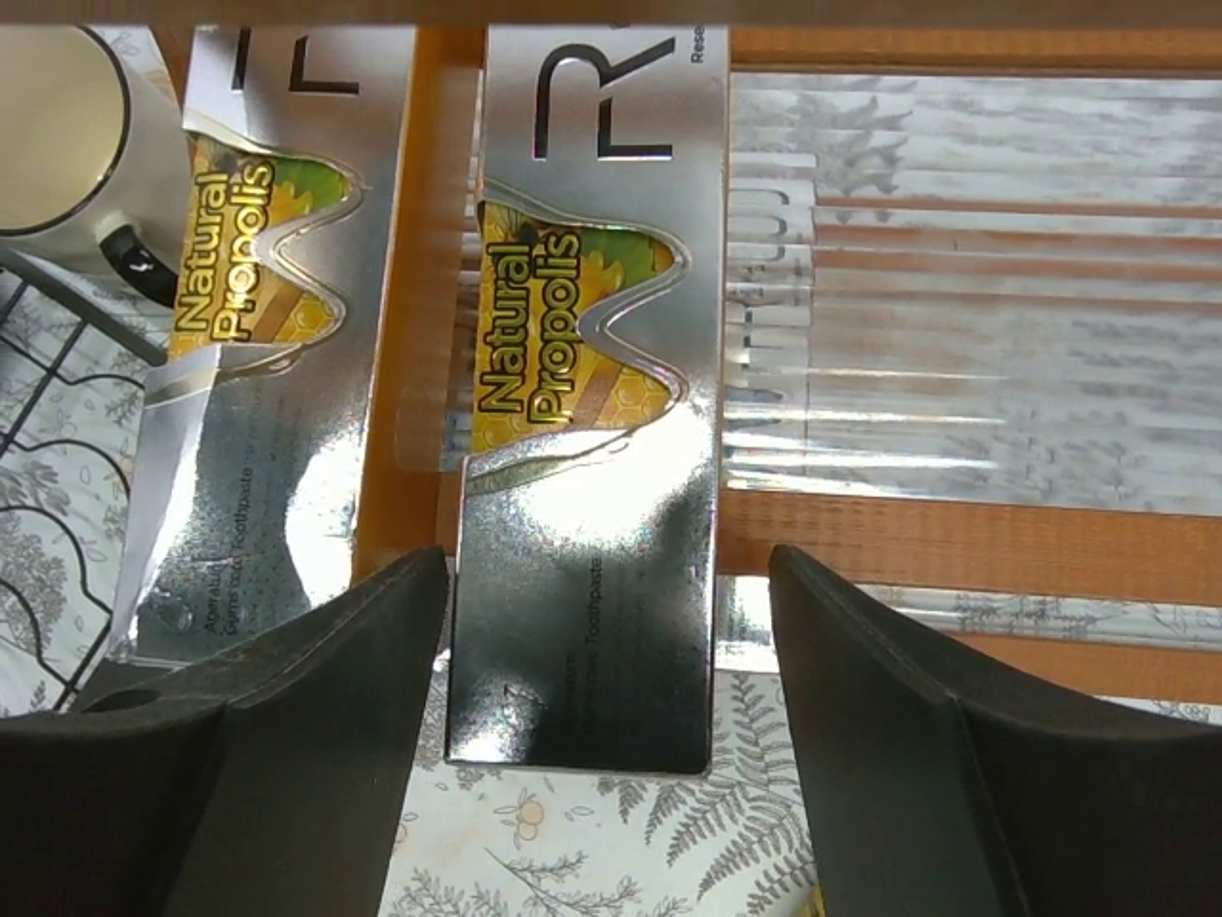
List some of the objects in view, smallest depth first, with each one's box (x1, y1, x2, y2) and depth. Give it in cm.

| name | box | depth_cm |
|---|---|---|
| silver toothpaste box | [447, 27, 729, 774] | 13.1 |
| silver toothpaste box | [111, 27, 477, 665] | 13.7 |
| white mug | [0, 27, 191, 306] | 27.9 |
| black wire rack | [0, 252, 166, 711] | 34.0 |

